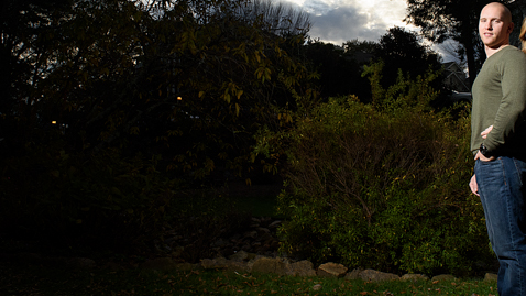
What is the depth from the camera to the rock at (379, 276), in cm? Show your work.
Edges: (358, 275), (399, 276)
Physical size parallel to the image plane ≈ 38.2 cm
Size in pixels = √((399 − 358)² + (276 − 275)²) = 41 px
Focal length ≈ 530 px
Depth = focal length × physical size ÷ size in pixels = 530 × 38.2 ÷ 41 = 493.8 cm
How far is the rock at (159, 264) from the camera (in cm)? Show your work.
Edges: (142, 264), (176, 264)
Physical size parallel to the image plane ≈ 34.1 cm
Size in pixels = 176 − 142 = 34 px
Depth = focal length × physical size ÷ size in pixels = 530 × 34.1 ÷ 34 = 531.6 cm
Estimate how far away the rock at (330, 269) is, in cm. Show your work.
Edges: (317, 268), (347, 270)
Physical size parallel to the image plane ≈ 30.0 cm
Size in pixels = √((347 − 317)² + (270 − 268)²) = 30 px
Depth = focal length × physical size ÷ size in pixels = 530 × 30.0 ÷ 30 = 530.0 cm
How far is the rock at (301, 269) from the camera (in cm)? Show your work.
Edges: (286, 270), (315, 270)
Physical size parallel to the image plane ≈ 28.5 cm
Size in pixels = 315 − 286 = 29 px
Depth = focal length × physical size ÷ size in pixels = 530 × 28.5 ÷ 29 = 520.9 cm
